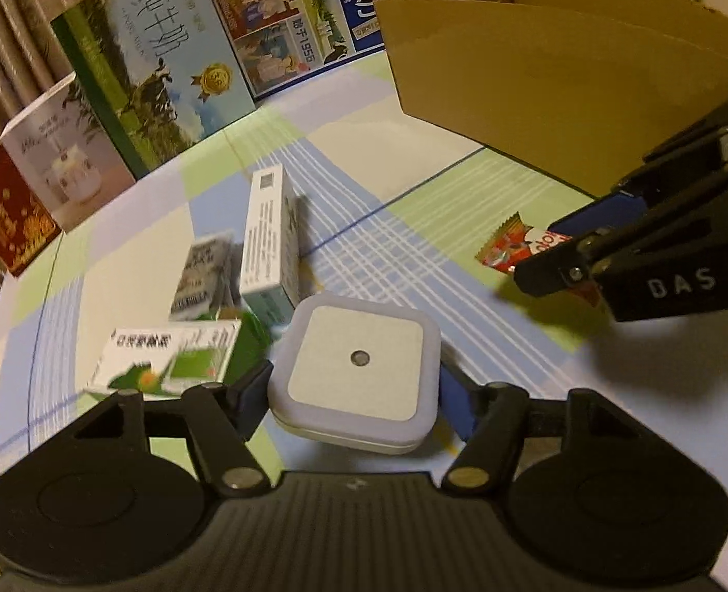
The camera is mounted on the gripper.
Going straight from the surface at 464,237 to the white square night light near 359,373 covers 14.3 cm.
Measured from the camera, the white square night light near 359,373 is 14.1 cm away.
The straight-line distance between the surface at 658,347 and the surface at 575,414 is 13.8 cm.
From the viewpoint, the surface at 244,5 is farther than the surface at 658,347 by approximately 25.7 cm.
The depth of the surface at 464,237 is 24.8 cm.
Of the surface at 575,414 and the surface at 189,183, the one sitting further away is the surface at 189,183.
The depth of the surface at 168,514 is 4.8 cm.
